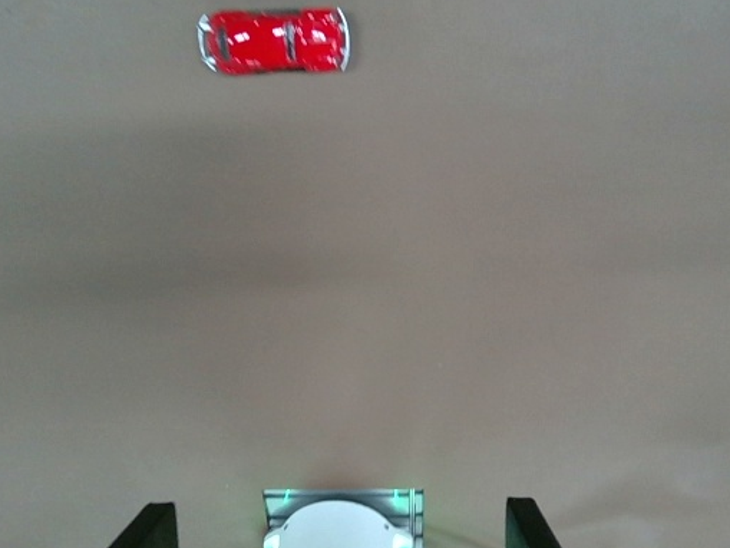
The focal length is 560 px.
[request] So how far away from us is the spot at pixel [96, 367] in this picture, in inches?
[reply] ~23.7 in
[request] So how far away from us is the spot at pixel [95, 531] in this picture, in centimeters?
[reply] ~71.7 cm
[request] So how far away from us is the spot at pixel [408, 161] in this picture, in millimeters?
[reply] ~492 mm
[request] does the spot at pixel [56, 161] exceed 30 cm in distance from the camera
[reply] yes
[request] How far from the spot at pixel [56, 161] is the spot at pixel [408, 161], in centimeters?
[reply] ~31.5 cm
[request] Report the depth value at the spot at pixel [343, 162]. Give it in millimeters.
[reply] ~496 mm
